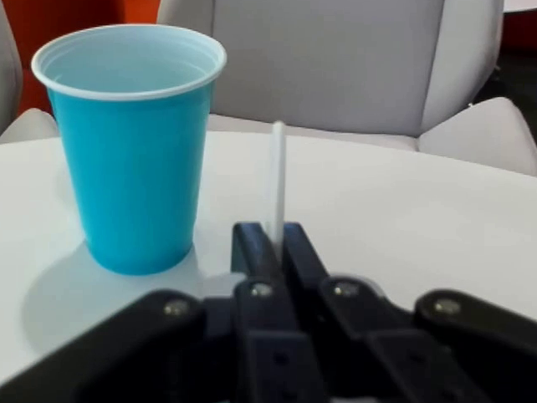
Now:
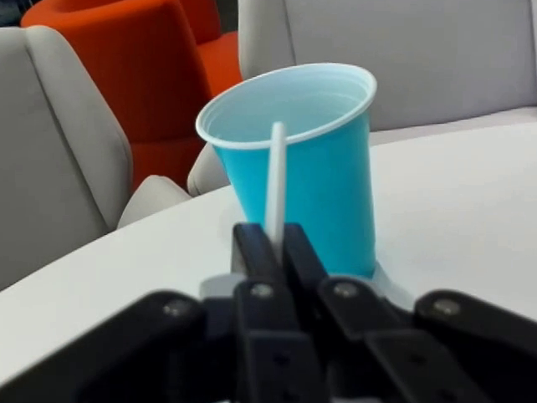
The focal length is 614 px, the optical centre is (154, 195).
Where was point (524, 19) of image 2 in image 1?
[426, 53]
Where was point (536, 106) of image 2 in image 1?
[415, 137]
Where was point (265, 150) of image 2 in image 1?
[94, 101]
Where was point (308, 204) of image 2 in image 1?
[132, 167]
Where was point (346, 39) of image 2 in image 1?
[265, 25]
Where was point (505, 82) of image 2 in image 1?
[395, 107]
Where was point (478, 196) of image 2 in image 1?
[311, 202]
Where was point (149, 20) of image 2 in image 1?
out of view
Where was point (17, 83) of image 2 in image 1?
out of view
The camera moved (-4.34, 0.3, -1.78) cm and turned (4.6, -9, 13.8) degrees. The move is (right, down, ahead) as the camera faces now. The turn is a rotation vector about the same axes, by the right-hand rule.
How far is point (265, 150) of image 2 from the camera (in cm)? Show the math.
Match in image 1: (94, 101)
Lens distortion: small
With the camera's turn undone = (94, 101) rotated by (-4.6, 9, -13.8) degrees = (175, 156)
Disparity in x = 175 - 265 = -90 px
Pixels from centre = 175 - 154 = 21 px
Depth = (focal length * move right - pixels from centre * move ahead) / disparity = (614 * (-4.34) - 21 * (-1.78)) / (-90) = (-2664.76 - (-37.38)) / (-90) = -2627.38 / (-90) = 29.2 cm
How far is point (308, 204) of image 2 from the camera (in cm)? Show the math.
Match in image 1: (132, 167)
Lens distortion: small
With the camera's turn undone = (132, 167) rotated by (-4.6, 9, -13.8) degrees = (228, 210)
Disparity in x = 228 - 308 = -80 px
Pixels from centre = 228 - 154 = 74 px
Depth = (focal length * move right - pixels from centre * move ahead) / disparity = (614 * (-4.34) - 74 * (-1.78)) / (-80) = (-2664.76 - (-131.72)) / (-80) = -2533.04 / (-80) = 31.7 cm
